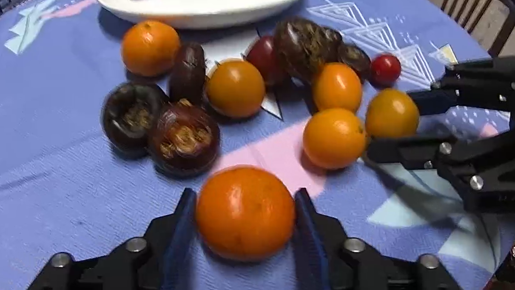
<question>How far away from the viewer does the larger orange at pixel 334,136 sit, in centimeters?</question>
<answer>about 13.3 centimeters</answer>
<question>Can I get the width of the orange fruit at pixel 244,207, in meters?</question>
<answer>about 0.042 meters</answer>
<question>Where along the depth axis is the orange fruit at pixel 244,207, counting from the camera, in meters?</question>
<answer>about 0.099 meters</answer>
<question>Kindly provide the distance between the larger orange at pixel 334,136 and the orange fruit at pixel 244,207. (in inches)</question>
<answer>about 2.5 inches</answer>
